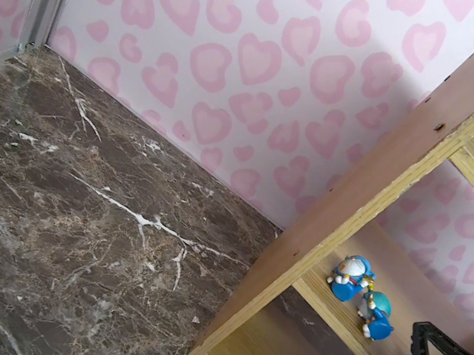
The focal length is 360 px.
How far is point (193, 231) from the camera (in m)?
0.534
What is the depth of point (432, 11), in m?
0.521
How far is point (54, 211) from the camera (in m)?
0.402
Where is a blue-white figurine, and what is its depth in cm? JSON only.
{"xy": [351, 278], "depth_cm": 33.1}
